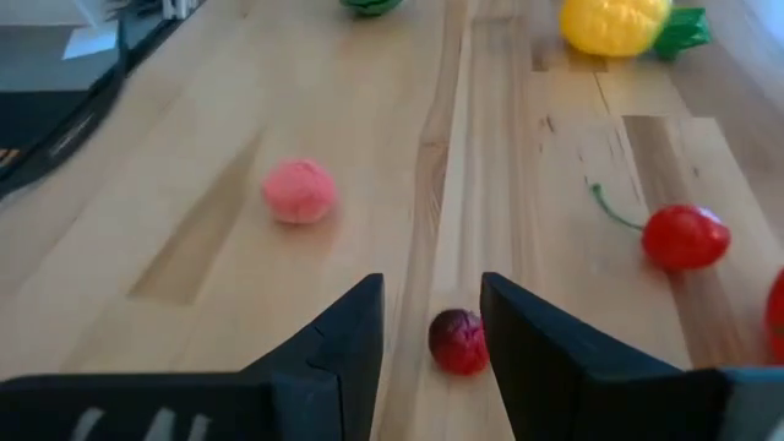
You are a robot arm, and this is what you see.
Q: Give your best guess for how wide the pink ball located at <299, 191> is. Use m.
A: about 0.030 m
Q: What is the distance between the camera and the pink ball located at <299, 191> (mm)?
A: about 161 mm
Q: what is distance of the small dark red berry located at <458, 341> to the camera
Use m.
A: about 0.125 m
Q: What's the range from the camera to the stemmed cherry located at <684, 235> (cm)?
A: about 13.7 cm
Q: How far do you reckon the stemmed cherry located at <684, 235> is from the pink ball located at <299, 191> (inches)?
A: about 5.6 in
